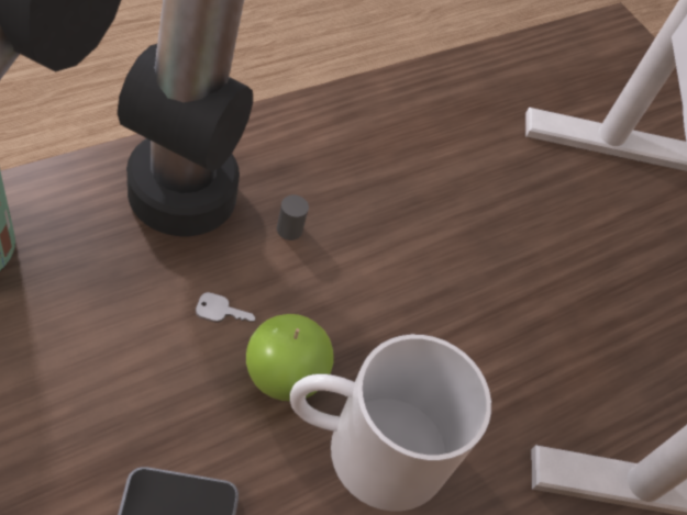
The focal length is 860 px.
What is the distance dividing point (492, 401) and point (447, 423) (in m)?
0.06

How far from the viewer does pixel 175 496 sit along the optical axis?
0.54 m

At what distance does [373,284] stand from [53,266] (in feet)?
0.79

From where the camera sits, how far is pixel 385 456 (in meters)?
0.51

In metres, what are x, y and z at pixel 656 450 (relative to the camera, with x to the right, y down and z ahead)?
(0.210, 0.130, 0.573)

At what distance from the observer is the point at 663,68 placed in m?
0.72

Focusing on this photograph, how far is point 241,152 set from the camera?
0.73m

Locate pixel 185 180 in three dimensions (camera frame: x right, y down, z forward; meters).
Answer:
(-0.117, -0.057, 0.635)

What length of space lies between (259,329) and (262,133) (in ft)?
0.74

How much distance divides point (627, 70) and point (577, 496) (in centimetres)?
47.4

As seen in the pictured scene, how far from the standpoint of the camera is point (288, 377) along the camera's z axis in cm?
56.3

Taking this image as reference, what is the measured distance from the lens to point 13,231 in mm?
626

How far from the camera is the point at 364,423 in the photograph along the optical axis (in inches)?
19.95

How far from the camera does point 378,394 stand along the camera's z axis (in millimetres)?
605
